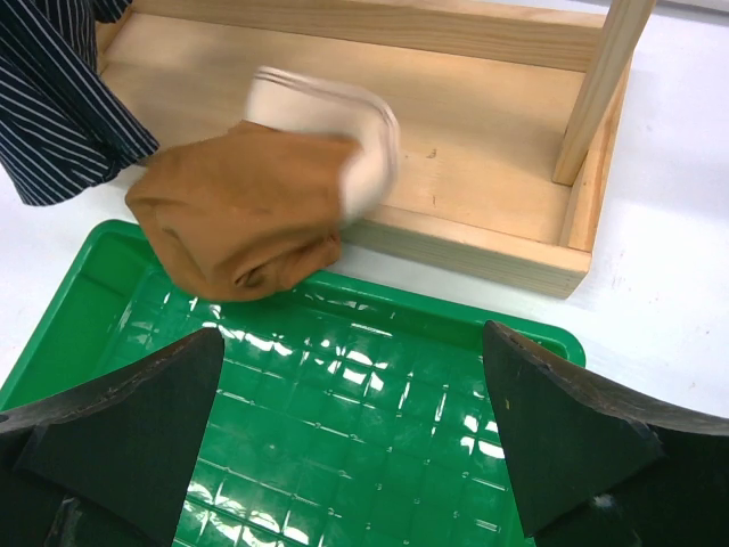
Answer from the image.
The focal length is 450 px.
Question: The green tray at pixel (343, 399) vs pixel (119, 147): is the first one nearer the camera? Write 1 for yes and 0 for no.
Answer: 0

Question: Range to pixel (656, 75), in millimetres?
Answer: It's roughly 404 mm from the lens.

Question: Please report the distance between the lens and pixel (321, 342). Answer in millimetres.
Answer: Somewhere near 352 mm.

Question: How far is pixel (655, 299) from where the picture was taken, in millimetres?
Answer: Approximately 329 mm.

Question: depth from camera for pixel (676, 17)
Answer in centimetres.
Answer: Somewhere near 42.7 cm.

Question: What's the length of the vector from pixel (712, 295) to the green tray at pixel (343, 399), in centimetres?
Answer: 28.0 cm or so.

